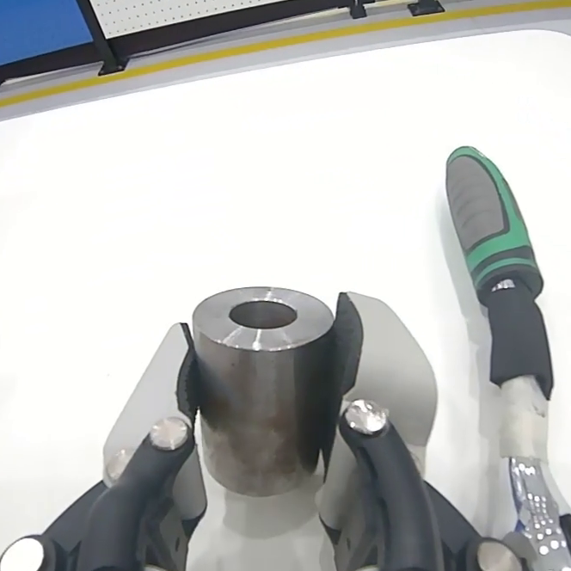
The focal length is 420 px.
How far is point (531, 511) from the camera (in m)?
0.101
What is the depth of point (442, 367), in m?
0.148
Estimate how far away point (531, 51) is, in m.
0.265
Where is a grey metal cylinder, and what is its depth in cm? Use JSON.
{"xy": [262, 342], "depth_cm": 9.4}
